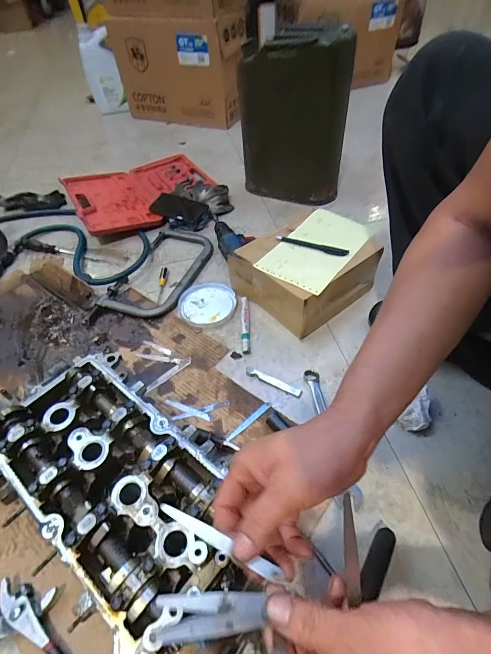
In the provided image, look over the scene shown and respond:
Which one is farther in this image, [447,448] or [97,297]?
[97,297]

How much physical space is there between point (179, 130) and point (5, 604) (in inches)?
62.18

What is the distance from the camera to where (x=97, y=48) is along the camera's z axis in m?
1.423

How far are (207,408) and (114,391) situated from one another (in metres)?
0.164

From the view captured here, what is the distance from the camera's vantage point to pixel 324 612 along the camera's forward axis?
216 millimetres

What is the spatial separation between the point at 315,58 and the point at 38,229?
0.844 metres

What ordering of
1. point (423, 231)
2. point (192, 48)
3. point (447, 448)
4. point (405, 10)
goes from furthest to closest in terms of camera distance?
point (405, 10), point (192, 48), point (447, 448), point (423, 231)

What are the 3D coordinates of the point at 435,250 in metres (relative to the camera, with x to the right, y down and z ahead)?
(0.176, -0.071, 0.325)

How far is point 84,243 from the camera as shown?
0.948 metres

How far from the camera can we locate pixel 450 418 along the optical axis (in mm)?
554

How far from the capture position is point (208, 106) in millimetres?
1460

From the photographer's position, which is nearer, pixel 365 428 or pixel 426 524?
pixel 365 428

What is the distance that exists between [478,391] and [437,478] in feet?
0.540

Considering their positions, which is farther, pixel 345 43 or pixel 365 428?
pixel 345 43

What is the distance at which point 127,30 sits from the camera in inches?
49.93

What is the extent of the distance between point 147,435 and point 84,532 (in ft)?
0.388

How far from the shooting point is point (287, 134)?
1.024m

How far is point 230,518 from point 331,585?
82mm

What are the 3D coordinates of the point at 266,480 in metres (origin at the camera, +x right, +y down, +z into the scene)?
(0.015, 0.114, 0.260)

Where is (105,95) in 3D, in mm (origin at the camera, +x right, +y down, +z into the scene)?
(-628, -1039, 1574)

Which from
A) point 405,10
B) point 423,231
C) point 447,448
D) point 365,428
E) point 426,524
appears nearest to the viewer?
point 365,428

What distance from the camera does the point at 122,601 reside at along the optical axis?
0.317 meters

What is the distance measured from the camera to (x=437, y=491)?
0.497 meters
